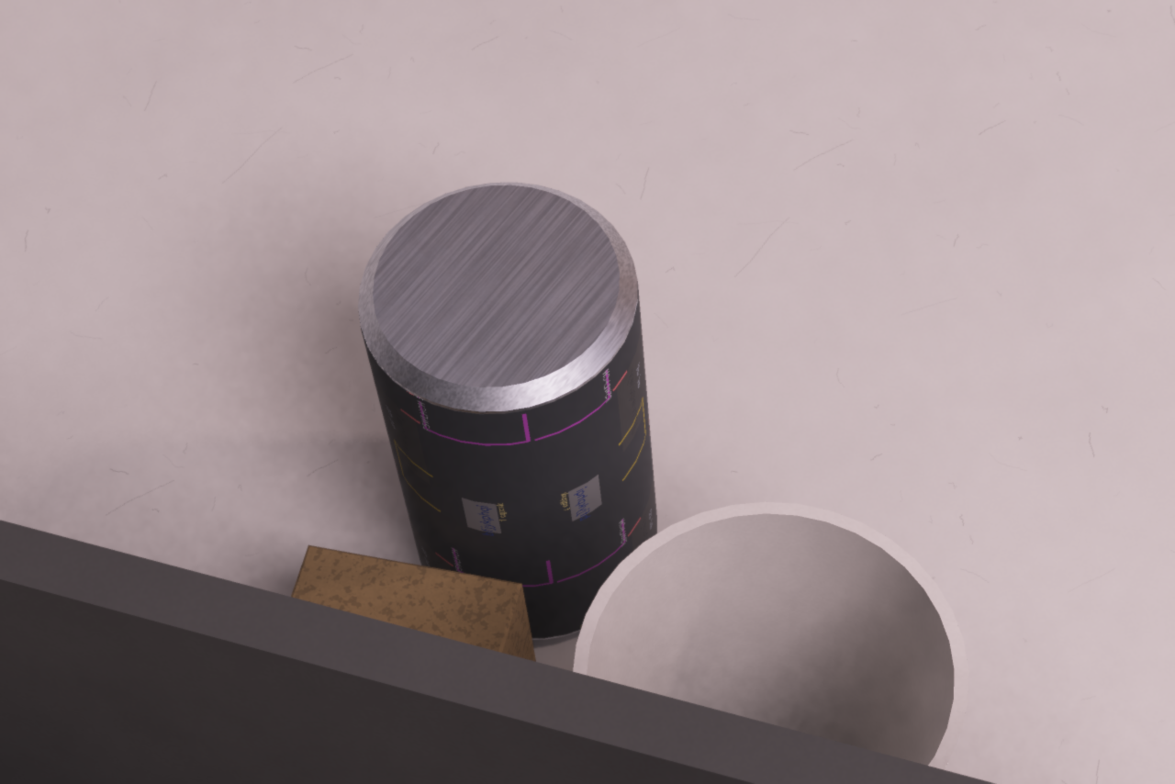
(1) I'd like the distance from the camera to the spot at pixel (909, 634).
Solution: Close to 53.7 centimeters.
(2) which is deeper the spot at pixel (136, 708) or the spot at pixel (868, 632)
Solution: The spot at pixel (868, 632) is deeper.
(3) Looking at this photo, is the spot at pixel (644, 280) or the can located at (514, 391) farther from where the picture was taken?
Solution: That's the spot at pixel (644, 280).
